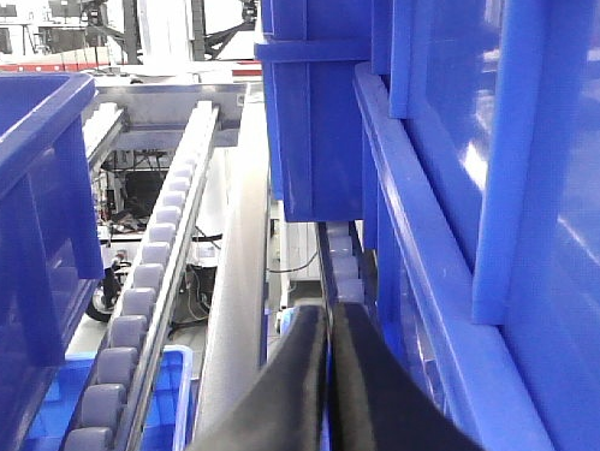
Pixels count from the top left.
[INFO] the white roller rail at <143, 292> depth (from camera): 50.5 centimetres.
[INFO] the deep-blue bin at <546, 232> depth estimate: 18.6 centimetres.
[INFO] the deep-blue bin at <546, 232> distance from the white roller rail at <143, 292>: 38.4 centimetres.
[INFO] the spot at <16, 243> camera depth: 33.1 centimetres.
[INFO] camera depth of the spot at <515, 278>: 18.1 centimetres.
